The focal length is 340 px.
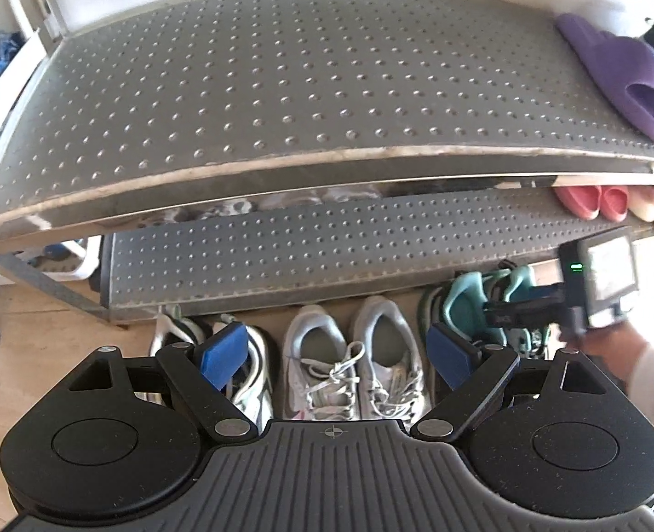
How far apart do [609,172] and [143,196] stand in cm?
38.9

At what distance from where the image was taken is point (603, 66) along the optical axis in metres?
0.263

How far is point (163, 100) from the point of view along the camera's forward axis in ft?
0.753

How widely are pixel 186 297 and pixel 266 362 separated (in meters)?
0.144

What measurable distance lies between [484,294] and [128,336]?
1.760 ft

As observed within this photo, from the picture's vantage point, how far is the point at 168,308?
1.424 feet

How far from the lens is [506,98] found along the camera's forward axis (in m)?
0.249

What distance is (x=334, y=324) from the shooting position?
0.412 meters

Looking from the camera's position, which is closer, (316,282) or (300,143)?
(300,143)

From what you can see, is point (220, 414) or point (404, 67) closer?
point (220, 414)

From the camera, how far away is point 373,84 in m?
0.240

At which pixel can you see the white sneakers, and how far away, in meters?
(353, 365), 0.405 meters

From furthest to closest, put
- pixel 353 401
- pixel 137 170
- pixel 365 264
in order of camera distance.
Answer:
pixel 365 264, pixel 353 401, pixel 137 170

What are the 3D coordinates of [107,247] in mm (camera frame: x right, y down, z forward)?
(-347, -25, 468)

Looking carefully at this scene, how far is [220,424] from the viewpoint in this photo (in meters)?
0.065

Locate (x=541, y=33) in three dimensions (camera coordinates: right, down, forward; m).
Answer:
(0.278, -0.301, 0.309)

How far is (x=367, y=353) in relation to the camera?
0.408 metres

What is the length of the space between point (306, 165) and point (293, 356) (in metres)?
0.265
